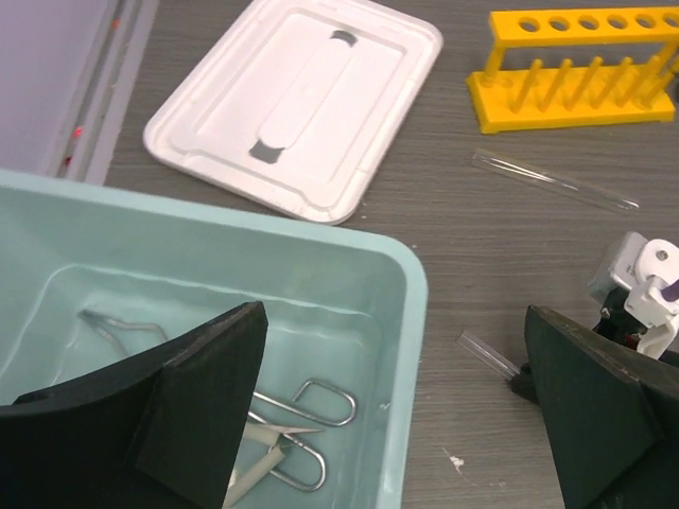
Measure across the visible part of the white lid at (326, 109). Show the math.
True span ≈ 22.1 cm
Edge pixels: (212, 48), (390, 143)
Span in the image = √((390 - 212)² + (143 - 48)²) = 202 px
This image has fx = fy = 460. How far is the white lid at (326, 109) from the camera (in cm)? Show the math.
Depth = focal length × true span / span in the image = 460 × 22.1 / 202 = 50.3 cm
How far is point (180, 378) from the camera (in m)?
0.091
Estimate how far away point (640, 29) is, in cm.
45.7
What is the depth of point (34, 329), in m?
0.332
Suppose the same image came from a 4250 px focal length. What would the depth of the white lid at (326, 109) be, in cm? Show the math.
Depth = focal length × true span / span in the image = 4250 × 22.1 / 202 = 465.0 cm
